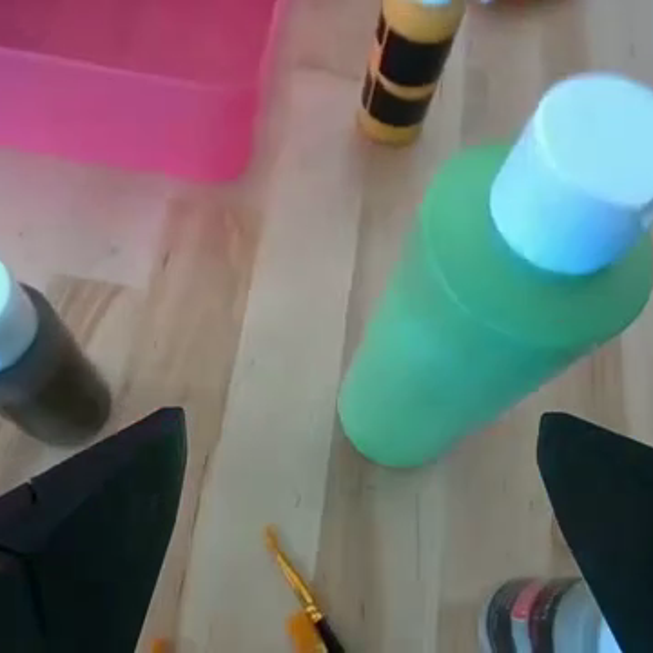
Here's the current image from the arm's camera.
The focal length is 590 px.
If a divider were set up midway between the green bottle at (497, 311) and the dark brown bottle at (15, 354), which compartment would the green bottle at (497, 311) end up in, from the camera's view: left or right?
1) right
2) left
1
To drag the dark brown bottle at (15, 354) away from the green bottle at (497, 311), should I pull it rightward in the picture?
1) yes
2) no
2
